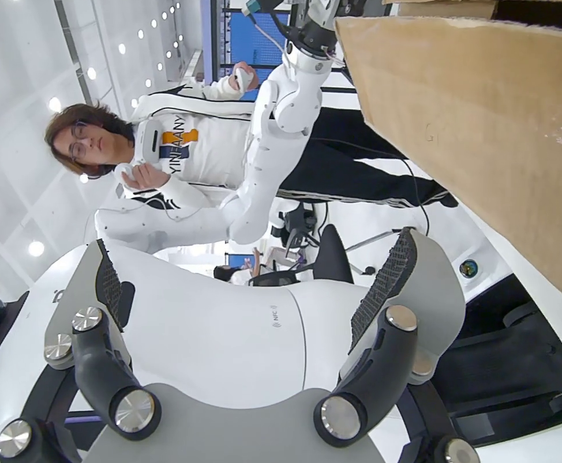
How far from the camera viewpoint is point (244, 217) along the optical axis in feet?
2.05

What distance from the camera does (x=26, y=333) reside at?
30.2 centimetres

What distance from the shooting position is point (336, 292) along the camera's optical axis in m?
0.48

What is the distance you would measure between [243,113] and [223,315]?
2.240 ft

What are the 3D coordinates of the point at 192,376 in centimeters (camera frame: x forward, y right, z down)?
(35.8, -12.1, 19.5)

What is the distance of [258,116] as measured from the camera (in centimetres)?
47.9

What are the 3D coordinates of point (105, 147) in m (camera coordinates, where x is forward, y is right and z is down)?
(0.809, -0.570, -0.269)

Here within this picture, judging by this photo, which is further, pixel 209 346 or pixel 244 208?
pixel 244 208

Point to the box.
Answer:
(497, 101)

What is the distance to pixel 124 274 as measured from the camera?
1.277ft

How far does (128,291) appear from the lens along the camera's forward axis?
14.72 inches

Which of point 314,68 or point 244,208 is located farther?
point 244,208

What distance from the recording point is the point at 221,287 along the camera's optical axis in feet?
1.51

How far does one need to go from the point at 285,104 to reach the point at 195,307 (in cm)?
34.4

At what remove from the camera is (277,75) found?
43.4 centimetres

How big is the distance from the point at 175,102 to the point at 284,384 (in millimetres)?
847

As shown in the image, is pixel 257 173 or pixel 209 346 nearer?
pixel 209 346

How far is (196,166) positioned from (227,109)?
20.9 cm
